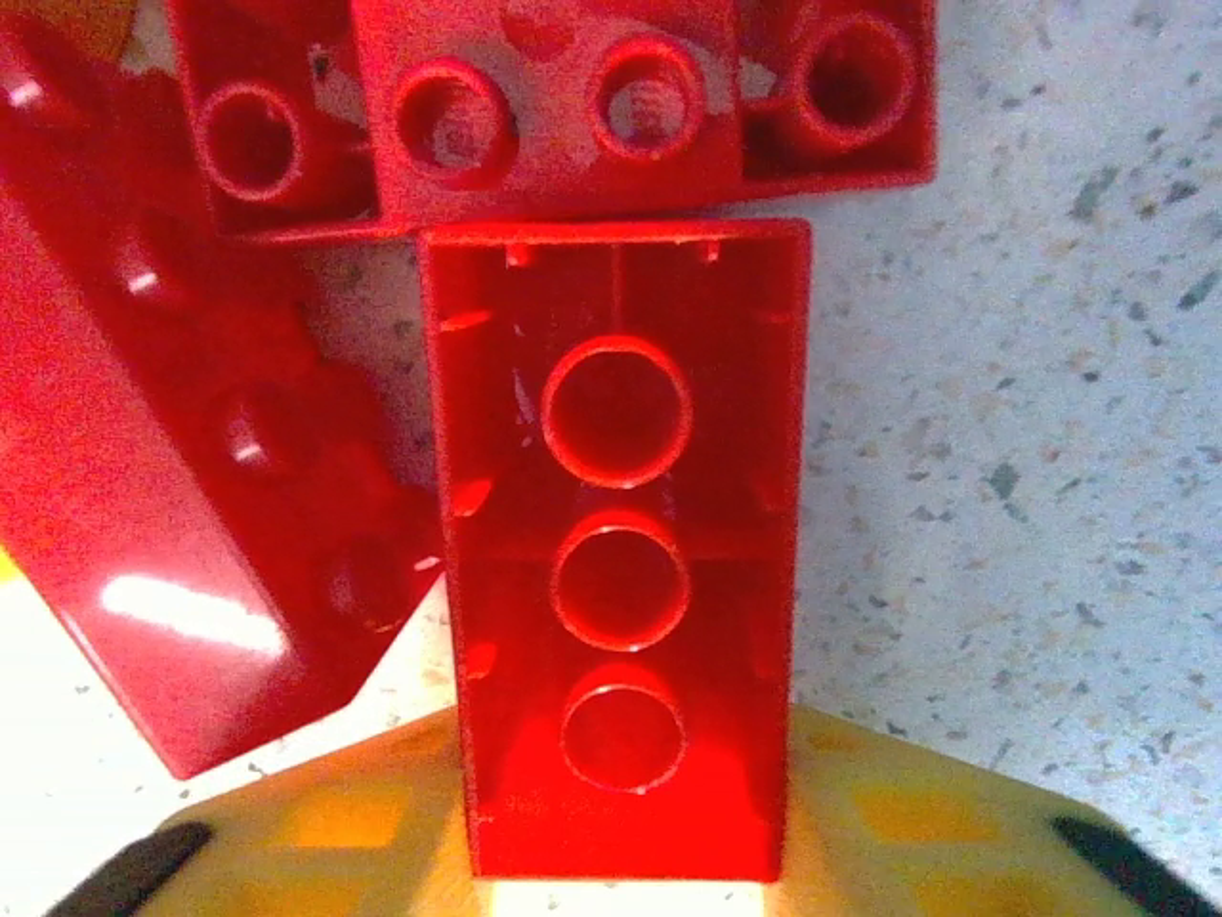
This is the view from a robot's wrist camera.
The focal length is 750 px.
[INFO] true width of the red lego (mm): 30
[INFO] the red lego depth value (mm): 66
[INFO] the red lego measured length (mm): 61
